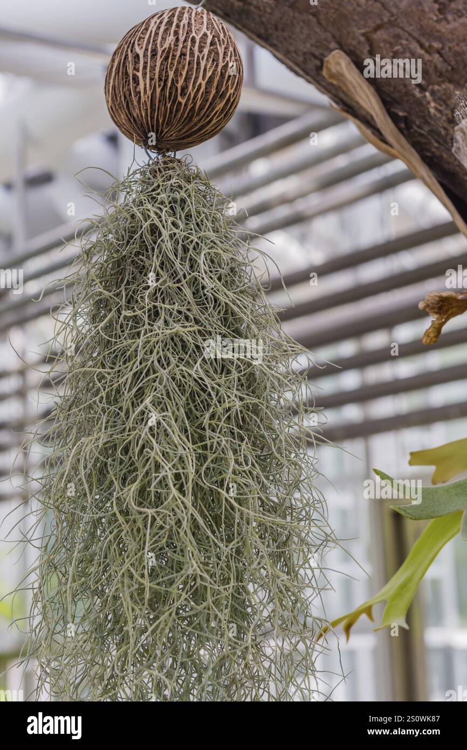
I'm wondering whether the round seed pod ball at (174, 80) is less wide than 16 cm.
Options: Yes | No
Yes
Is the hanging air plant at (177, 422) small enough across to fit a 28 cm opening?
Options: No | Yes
Yes
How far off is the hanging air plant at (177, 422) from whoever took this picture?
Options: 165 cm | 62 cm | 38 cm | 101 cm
62 cm
